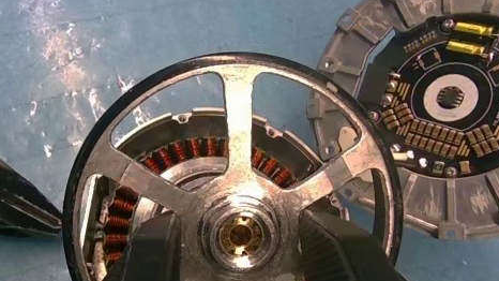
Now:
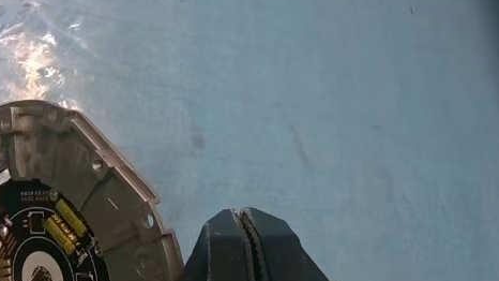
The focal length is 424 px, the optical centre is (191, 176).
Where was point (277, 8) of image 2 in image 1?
out of view
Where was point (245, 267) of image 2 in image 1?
on the gripper
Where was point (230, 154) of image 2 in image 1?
hidden
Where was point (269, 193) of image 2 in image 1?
hidden
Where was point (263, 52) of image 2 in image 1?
out of view
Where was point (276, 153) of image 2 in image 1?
out of view
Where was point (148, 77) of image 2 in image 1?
out of view
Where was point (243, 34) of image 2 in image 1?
out of view
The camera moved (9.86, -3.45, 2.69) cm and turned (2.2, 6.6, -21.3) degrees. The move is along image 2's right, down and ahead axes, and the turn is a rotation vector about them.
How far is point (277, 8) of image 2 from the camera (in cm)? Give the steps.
In image 1: out of view, so can't triangulate
Depth ≈ 27.8 cm
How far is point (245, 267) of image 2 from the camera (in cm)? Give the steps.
In image 1: it moves with the camera, so can't triangulate
Depth ≈ 7.3 cm
